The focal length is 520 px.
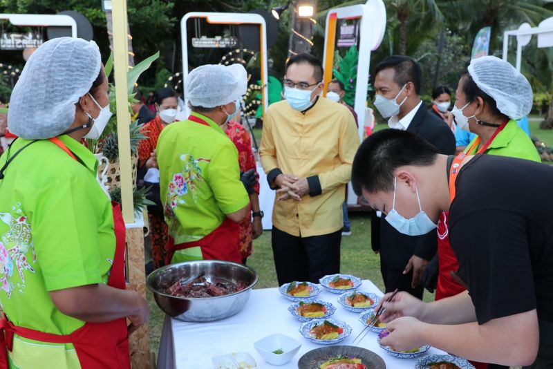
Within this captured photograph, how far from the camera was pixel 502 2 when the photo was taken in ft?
60.2

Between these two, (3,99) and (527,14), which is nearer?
(3,99)

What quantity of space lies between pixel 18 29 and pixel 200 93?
14318mm

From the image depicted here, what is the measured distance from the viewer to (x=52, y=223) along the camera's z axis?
1.42 metres

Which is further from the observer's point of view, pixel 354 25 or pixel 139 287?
pixel 354 25

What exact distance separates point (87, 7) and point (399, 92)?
45.1 ft

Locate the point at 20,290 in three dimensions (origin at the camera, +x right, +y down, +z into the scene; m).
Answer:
(-0.77, 0.32, 1.55)

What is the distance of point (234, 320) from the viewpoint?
2.14m

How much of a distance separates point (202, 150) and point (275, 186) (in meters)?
0.83

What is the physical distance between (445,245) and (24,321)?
5.85 feet

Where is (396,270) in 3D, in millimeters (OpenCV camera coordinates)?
(699, 502, 3033)

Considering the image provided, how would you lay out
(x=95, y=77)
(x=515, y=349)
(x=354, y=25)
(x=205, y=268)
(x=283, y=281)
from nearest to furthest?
1. (x=515, y=349)
2. (x=95, y=77)
3. (x=205, y=268)
4. (x=283, y=281)
5. (x=354, y=25)

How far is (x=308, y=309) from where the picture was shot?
2.15 meters

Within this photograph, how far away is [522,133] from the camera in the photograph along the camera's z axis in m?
2.36

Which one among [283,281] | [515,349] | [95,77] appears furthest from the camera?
[283,281]

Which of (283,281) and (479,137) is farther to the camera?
(283,281)

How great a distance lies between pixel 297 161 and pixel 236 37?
576 cm

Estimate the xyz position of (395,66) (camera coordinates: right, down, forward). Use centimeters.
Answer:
(72, -71, 315)

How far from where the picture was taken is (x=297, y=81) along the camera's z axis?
3225 millimetres

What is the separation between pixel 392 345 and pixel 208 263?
109cm

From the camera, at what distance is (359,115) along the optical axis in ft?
21.5

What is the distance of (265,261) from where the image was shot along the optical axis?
5336 millimetres

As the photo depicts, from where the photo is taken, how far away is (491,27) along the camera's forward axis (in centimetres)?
1894
